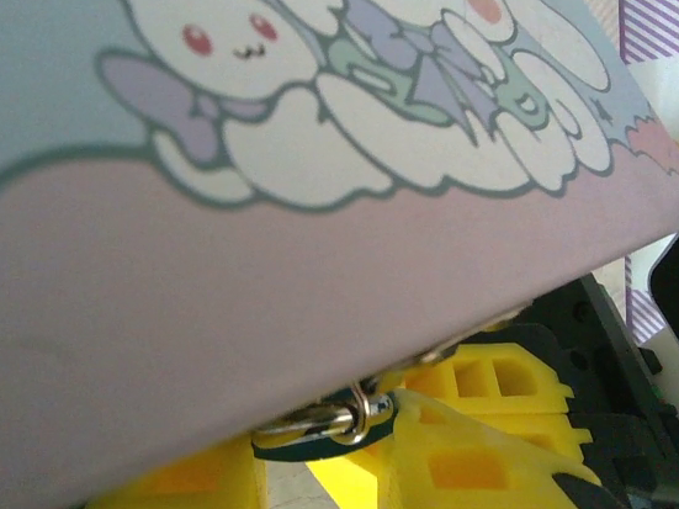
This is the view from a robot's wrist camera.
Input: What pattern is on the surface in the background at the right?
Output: Purple and white stripes
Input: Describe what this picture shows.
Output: A close-up of a pastel box printed with white cartoon characters, with a dark padlock hanging from a metal fitting at its edge above yellow gripper fingers.
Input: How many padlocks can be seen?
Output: One
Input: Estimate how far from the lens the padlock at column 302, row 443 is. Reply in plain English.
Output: Roughly 78mm from the viewpoint.
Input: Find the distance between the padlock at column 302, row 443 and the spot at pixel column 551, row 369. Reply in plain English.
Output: Somewhere around 83mm.
